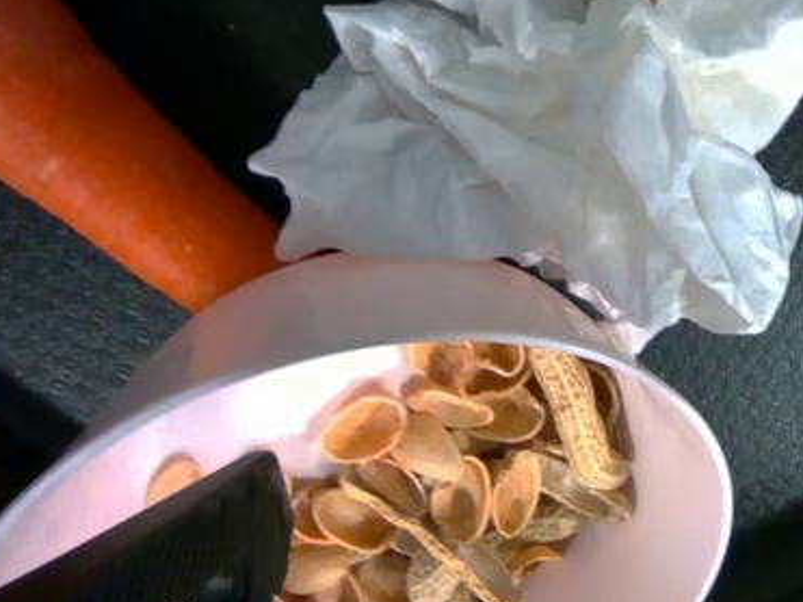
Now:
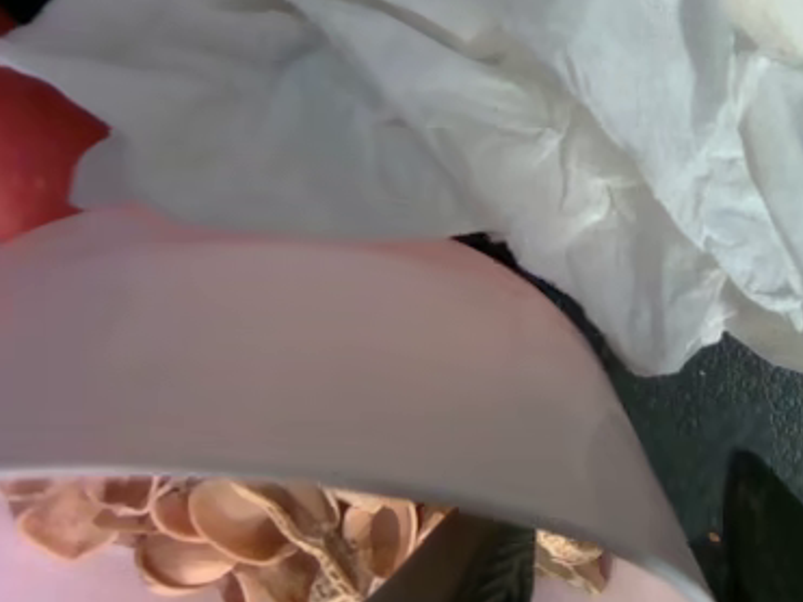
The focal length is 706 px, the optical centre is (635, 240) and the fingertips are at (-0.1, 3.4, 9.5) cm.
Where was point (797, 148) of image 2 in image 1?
[723, 192]
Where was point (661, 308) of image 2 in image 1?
[647, 292]
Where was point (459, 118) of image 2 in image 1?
[526, 174]
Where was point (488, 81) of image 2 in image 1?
[540, 152]
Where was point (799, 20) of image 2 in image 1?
[722, 118]
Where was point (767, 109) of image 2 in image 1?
[704, 170]
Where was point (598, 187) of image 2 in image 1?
[604, 220]
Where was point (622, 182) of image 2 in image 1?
[618, 217]
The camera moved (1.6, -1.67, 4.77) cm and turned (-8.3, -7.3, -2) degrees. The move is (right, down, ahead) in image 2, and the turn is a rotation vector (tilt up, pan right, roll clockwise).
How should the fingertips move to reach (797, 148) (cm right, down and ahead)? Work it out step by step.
Match in image 1: (723, 192)
Lens distortion: small
Corrected for the turn = (723, 192) rotated by (8.3, 7.3, 2) degrees = (823, 90)
Shift in y = 90 − 148 = -58 px
Pixels from centre = 90 − 240 = -150 px
Depth = (focal length × move down − pixels from centre × move ahead) / shift = (706 × (-1.67) − (-150) × 4.77) / (-58) = (-1179.02 − (-715.5)) / (-58) = -463.52 / (-58) = 8.0 cm
Right of the camera = (x − centre x) × depth / focal length = (797 − 635) × 8.0 / 706 = 1.8 cm
Down from the camera = (y − centre y) × depth / focal length = (148 − 240) × 8.0 / 706 = -1.0 cm
From the fingertips = (right, down, depth) − fingertips = (1.8, -1.0, 8.0) − (-0.1, 3.4, 9.5) = (1.9, -4.4, -1.5) cm
If I closed now, would that point be between the fingertips? no
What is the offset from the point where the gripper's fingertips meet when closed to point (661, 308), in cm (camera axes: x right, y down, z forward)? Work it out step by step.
Match in image 1: (647, 292)
Lens distortion: small
Corrected for the turn = (647, 292) rotated by (8.3, 7.3, 2) degrees = (738, 191)
Shift in y = 191 − 308 = -117 px
Pixels from centre = 191 − 240 = -49 px
Depth = (focal length × move down − pixels from centre × move ahead) / shift = (706 × (-1.67) − (-49) × 4.77) / (-117) = (-1179.02 − (-233.73)) / (-117) = -945.29 / (-117) = 8.1 cm
Right of the camera = (x − centre x) × depth / focal length = (661 − 635) × 8.1 / 706 = 0.3 cm
Down from the camera = (y − centre y) × depth / focal length = (308 − 240) × 8.1 / 706 = 0.8 cm
From the fingertips = (right, down, depth) − fingertips = (0.3, 0.8, 8.1) − (-0.1, 3.4, 9.5) = (0.4, -2.6, -1.4) cm
If I closed now, would that point be between the fingertips? no
